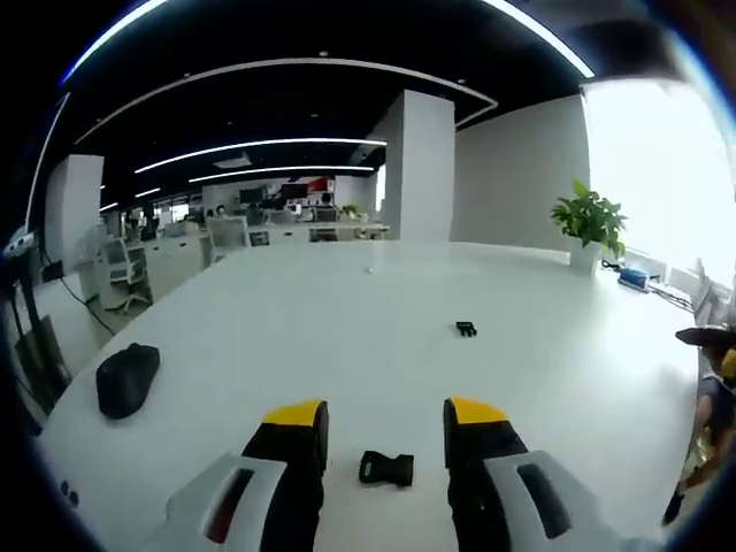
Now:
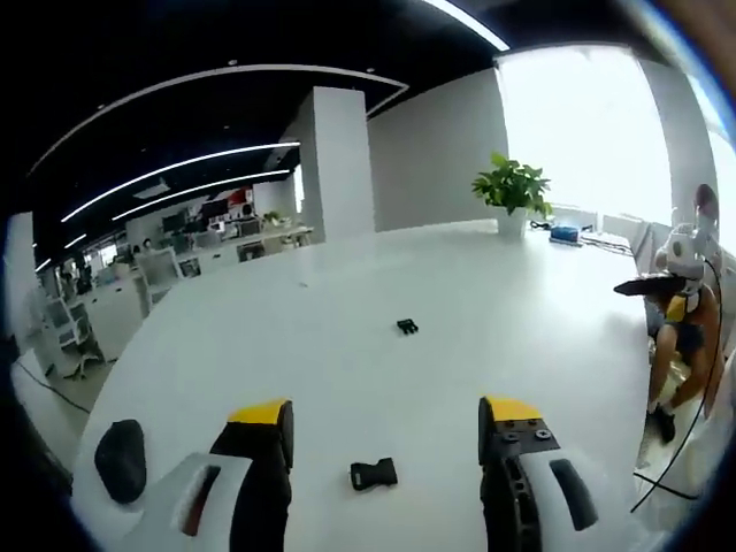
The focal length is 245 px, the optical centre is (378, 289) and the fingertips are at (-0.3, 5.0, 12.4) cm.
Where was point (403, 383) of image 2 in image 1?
[446, 385]
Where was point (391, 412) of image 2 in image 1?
[427, 410]
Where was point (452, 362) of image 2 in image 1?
[502, 377]
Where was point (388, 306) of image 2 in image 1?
[448, 309]
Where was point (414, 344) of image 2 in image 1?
[467, 349]
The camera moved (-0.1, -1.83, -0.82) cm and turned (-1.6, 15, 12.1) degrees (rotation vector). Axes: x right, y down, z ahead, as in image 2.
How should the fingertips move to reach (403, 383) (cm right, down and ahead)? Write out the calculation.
Same point in image 1: (446, 385)
Lens distortion: small
With the camera's turn undone = (446, 385) rotated by (1.6, -15, -12.1) degrees = (397, 364)
Shift in y = 364 - 383 = -19 px
Pixels from centre = 364 - 289 = 75 px
Depth = (focal length · move down - pixels from centre · move ahead) / shift = (245 · (-1.83) - 75 · (-0.82)) / (-19) = (-448.35 - (-61.5)) / (-19) = -386.85 / (-19) = 20.4 cm
Right of the camera ≈ 2.1 cm
Down from the camera ≈ 8.3 cm
Offset = (right, down, depth) - fingertips = (2.1, 8.3, 20.4) - (-0.3, 5.0, 12.4) = (2.4, 3.3, 8.0) cm
Would closing now pinch that exact spot? no
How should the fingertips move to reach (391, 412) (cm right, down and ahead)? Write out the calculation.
Same point in image 1: (427, 410)
Lens distortion: too large to triangulate
Depth by eye ≈ 18.1 cm
Right of the camera ≈ 1.0 cm
Down from the camera ≈ 10.0 cm
Offset = (right, down, depth) - fingertips = (1.0, 10.0, 18.1) - (-0.3, 5.0, 12.4) = (1.3, 5.0, 5.7) cm
Would closing now pinch that exact spot? no
